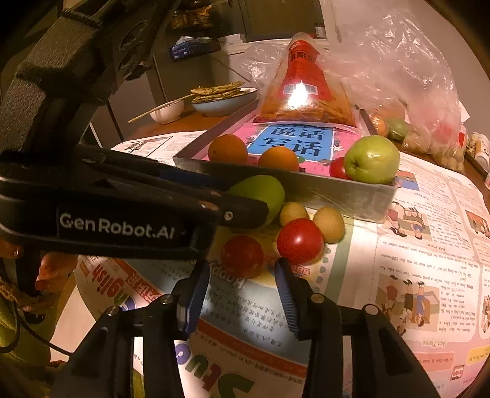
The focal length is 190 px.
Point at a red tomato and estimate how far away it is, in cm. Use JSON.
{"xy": [242, 254], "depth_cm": 11.6}
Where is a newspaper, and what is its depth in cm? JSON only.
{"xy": [382, 261], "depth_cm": 11.2}
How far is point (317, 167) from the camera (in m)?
0.191
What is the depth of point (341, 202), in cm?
13.9
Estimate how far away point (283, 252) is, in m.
0.119
